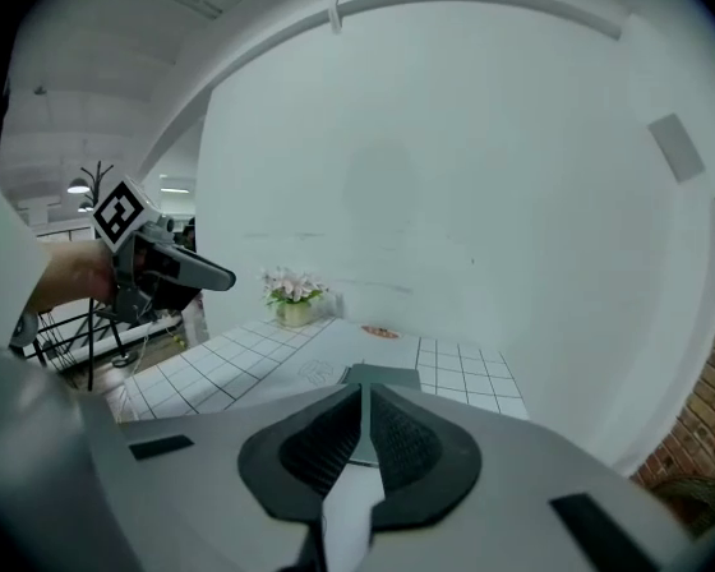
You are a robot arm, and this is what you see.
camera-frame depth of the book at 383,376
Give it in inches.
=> 16.0
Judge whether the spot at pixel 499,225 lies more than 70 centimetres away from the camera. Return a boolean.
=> false
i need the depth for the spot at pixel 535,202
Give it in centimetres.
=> 39.1
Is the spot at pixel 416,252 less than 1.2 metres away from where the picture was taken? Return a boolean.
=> true
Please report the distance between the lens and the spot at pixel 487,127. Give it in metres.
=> 0.400
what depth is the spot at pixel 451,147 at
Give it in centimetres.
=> 46.0
